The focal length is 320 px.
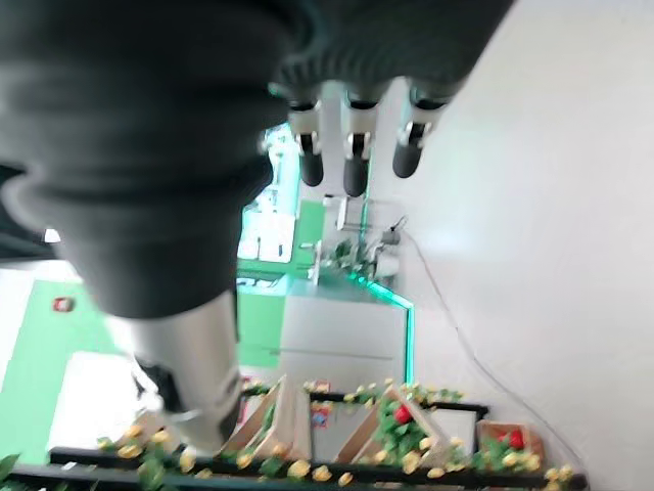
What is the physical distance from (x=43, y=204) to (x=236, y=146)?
0.133 feet

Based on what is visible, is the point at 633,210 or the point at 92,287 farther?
the point at 633,210

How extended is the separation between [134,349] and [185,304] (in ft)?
0.080

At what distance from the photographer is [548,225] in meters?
1.165

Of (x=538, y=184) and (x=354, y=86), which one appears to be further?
(x=538, y=184)

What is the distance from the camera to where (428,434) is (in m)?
0.961

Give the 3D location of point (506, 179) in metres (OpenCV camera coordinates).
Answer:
(0.881, -0.368, 1.467)

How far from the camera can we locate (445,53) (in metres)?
0.089

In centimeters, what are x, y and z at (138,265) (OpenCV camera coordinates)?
(-3.9, 0.1, 7.4)

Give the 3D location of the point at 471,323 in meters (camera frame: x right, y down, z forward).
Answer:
(0.797, 0.313, 1.612)

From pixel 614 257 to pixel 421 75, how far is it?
3.715 feet

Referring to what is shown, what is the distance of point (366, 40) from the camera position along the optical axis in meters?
0.081

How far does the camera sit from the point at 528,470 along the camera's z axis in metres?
0.881

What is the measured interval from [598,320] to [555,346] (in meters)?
0.179

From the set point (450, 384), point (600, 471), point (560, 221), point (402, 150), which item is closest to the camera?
point (402, 150)

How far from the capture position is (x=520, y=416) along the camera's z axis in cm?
117.7

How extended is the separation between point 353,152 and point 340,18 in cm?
10.7

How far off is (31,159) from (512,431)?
1428 mm

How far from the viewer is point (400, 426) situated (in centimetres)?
104.3

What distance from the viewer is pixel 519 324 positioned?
1251 mm

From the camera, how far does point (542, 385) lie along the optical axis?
1.097 metres

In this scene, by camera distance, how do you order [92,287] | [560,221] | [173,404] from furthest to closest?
[560,221] > [173,404] > [92,287]

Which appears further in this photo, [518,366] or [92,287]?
[518,366]
